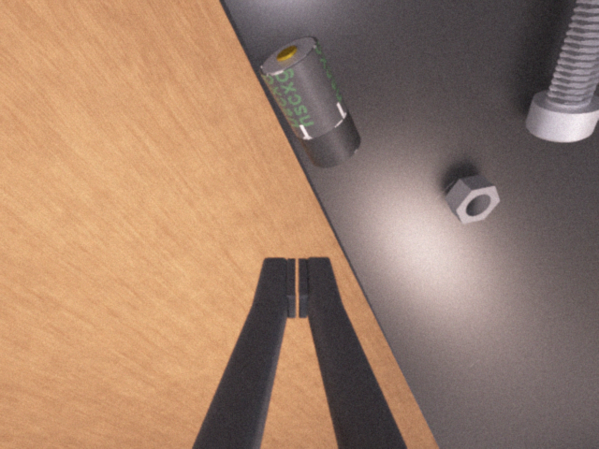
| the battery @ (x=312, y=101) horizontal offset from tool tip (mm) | right 7 |
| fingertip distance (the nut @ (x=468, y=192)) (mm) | 155 |
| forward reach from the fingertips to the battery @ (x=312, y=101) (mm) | 71 |
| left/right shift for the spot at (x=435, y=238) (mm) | right 97 |
